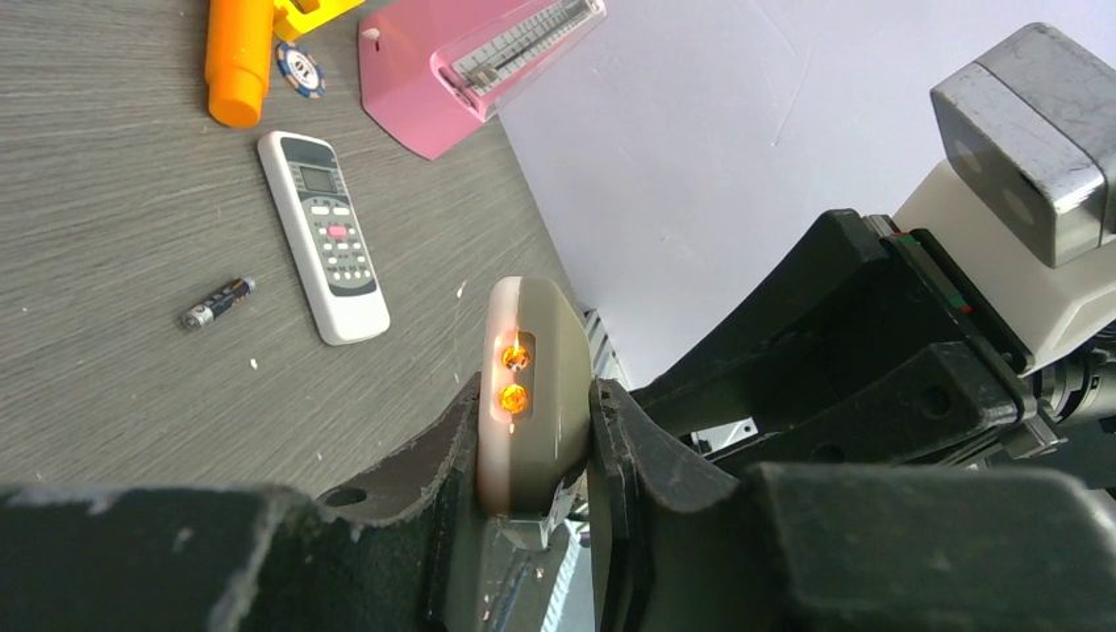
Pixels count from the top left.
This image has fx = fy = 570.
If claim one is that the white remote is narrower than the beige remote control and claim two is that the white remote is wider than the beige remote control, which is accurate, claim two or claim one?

claim two

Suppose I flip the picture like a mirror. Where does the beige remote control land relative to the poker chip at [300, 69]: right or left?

left

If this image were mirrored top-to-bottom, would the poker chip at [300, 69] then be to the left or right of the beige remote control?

left

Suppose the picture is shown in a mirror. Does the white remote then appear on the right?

yes

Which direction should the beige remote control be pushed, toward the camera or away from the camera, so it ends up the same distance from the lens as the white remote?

away from the camera

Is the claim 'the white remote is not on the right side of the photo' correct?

yes

